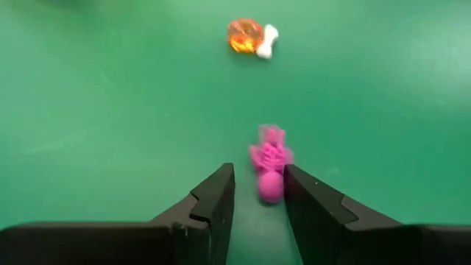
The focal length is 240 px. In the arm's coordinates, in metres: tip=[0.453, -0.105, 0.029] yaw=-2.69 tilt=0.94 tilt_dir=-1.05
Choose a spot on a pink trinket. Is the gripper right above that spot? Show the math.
Pink trinket: pixel (268, 171)
Going straight down, the gripper lands at: (261, 175)
Error right in the image ≈ 0.004 m
Error up in the image ≈ 0.003 m
Image right, in the arm's axes = (cos(yaw), sin(yaw)) = (cos(-2.69), sin(-2.69)) = (-0.900, -0.436)
Image up, in the arm's axes = (-sin(yaw), cos(yaw)) = (0.436, -0.900)
Move = error right · image right + error up · image up = 0.004 · (-0.900, -0.436) + 0.003 · (0.436, -0.900) = (-0.002, -0.004) m
New position = tip + move = (0.453, -0.105) + (-0.002, -0.004) = (0.451, -0.109) m
Distance to move = √((-0.002)² + (-0.004)²) = 0.004 m
Lined up (within 0.02 m)? 0.004 < 0.02, so yes
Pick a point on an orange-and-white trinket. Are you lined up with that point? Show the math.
Orange-and-white trinket: pixel (249, 35)
Going straight down, the gripper lands at: (261, 175)
Error right in the image ≈ -0.003 m
Error up in the image ≈ 0.090 m
Image right, in the arm's axes = (cos(yaw), sin(yaw)) = (cos(-2.69), sin(-2.69)) = (-0.900, -0.436)
Image up, in the arm's axes = (-sin(yaw), cos(yaw)) = (0.436, -0.900)
Move = error right · image right + error up · image up = -0.003 · (-0.900, -0.436) + 0.090 · (0.436, -0.900) = (0.042, -0.080) m
New position = tip + move = (0.453, -0.105) + (0.042, -0.080) = (0.495, -0.185) m
Distance to move = √(0.042² + (-0.080)²) = 0.090 m
Lined up (within 0.02 m)? 0.090 ≥ 0.02, so no
